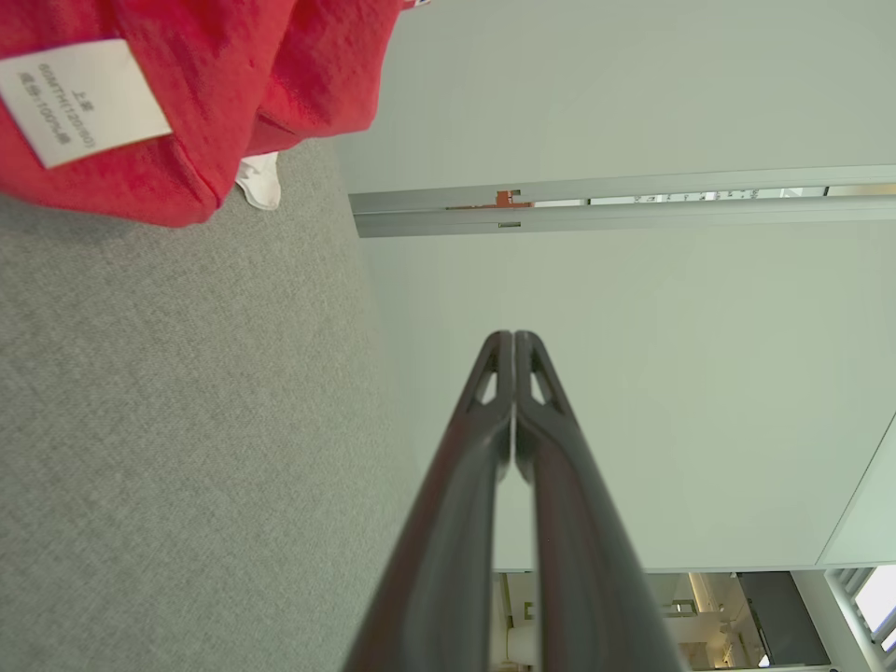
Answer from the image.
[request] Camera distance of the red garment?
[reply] about 0.138 m
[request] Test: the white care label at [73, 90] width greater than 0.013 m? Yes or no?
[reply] yes
